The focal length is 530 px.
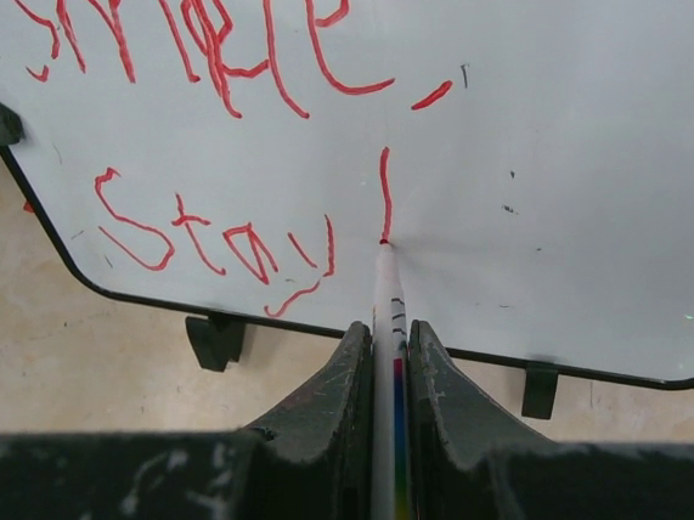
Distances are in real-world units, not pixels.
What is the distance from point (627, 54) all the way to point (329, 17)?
0.274ft

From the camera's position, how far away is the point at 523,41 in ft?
0.456

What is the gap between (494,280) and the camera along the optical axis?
19.6cm

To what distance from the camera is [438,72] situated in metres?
0.152

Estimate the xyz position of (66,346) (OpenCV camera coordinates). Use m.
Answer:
(-0.154, 0.048, 0.310)

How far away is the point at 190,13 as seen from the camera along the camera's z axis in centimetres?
16.7

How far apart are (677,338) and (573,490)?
19.2 centimetres

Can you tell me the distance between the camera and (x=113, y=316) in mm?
308

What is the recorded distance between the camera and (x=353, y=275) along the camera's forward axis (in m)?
0.218

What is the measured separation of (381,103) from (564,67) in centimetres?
5.6

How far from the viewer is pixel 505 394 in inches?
9.58

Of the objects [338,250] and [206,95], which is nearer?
[206,95]

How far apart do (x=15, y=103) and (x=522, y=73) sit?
19.0 cm

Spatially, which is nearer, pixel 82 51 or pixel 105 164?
pixel 82 51

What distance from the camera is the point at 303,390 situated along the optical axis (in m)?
0.094

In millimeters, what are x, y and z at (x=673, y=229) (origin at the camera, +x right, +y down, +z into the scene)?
(106, -10, 159)

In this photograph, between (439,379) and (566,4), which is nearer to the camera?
(439,379)

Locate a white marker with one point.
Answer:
(384,300)
